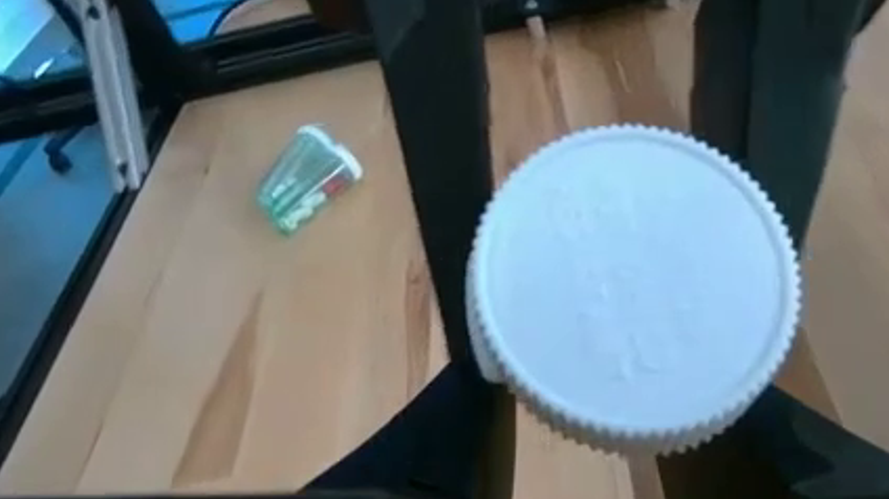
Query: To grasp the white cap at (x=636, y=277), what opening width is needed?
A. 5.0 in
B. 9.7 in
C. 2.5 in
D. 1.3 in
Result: D.
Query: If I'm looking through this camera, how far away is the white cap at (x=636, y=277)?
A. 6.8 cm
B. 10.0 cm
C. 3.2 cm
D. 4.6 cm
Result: A.
